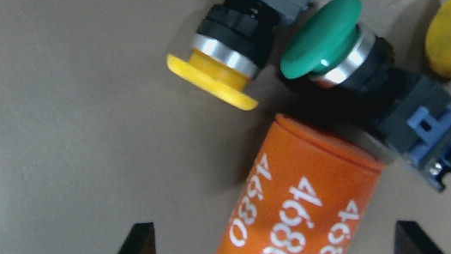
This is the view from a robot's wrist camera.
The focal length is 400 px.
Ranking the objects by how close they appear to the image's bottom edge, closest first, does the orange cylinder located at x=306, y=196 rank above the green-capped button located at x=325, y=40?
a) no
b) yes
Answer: b) yes
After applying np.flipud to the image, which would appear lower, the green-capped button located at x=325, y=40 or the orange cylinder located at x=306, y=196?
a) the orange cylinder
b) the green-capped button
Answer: b) the green-capped button
